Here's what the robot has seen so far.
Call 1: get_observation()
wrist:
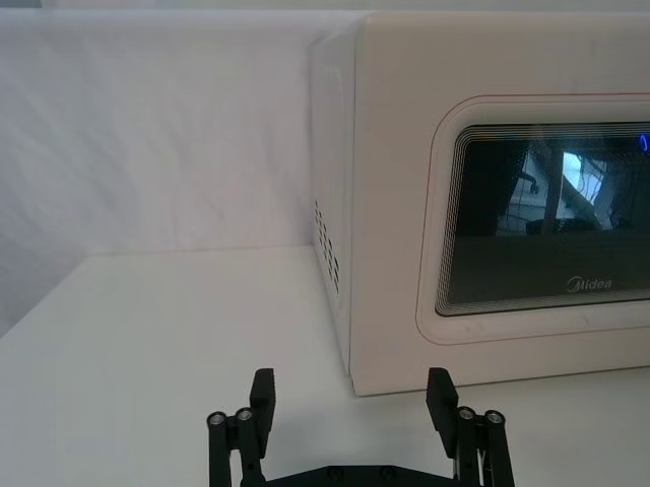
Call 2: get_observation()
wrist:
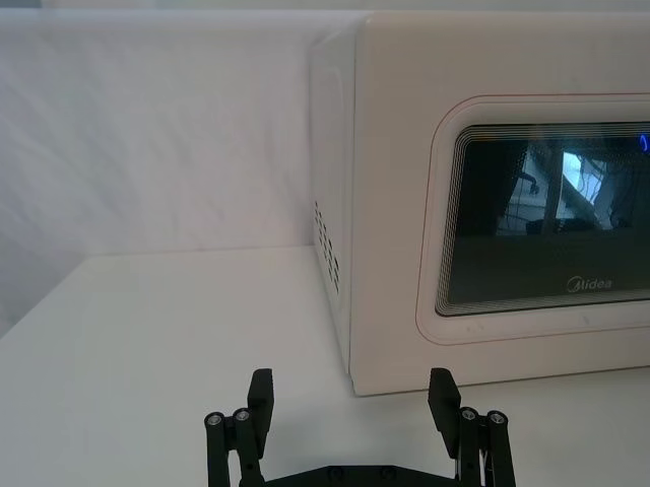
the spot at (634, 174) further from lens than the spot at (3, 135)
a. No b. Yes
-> a
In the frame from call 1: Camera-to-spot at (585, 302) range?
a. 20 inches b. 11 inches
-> b
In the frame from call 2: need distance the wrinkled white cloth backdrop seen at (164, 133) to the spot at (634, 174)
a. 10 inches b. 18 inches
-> b
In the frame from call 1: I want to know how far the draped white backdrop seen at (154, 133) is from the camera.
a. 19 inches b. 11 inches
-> a
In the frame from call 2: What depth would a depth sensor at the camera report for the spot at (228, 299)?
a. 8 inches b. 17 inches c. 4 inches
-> b
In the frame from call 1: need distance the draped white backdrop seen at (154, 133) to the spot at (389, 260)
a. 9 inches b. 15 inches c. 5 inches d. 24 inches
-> b
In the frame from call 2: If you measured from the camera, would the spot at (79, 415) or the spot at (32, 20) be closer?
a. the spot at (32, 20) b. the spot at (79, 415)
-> b
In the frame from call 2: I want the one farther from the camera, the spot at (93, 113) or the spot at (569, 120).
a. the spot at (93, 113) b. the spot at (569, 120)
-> a
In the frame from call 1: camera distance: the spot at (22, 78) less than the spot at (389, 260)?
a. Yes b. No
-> b
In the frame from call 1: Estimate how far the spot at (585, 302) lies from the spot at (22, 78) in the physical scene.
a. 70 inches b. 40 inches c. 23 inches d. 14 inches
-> c
